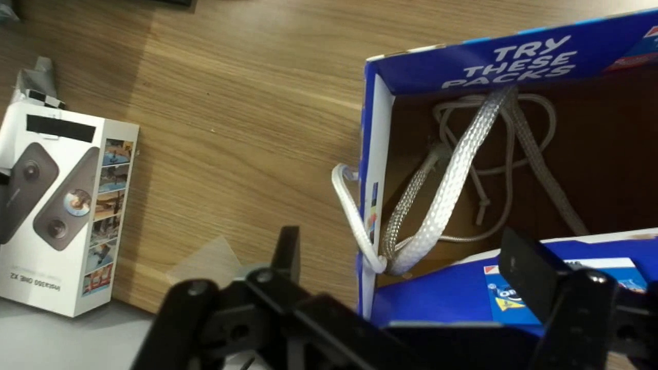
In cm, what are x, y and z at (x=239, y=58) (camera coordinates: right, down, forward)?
(-10.7, -15.2, 44.7)

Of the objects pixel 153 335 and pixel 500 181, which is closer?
pixel 153 335

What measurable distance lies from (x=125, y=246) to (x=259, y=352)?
44.2 cm

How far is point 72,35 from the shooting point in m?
0.49

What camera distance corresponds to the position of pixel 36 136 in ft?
1.44

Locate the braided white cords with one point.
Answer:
[452,187]

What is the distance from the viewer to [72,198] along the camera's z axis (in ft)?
1.43

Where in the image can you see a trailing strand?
(354,215)

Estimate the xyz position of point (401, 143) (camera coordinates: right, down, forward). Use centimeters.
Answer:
(7.9, -4.8, 41.5)

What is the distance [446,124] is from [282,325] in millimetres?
350

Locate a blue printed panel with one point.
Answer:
[462,290]

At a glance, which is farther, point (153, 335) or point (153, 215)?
point (153, 215)

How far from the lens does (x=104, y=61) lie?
1.570 feet

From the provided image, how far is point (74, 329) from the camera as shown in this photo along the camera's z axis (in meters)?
0.44

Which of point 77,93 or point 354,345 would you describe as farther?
point 77,93

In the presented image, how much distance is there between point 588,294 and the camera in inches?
4.08

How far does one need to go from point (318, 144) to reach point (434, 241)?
0.23 m

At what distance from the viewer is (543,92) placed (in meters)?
0.39

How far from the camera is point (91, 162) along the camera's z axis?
43.0cm

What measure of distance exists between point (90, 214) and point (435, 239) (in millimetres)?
397
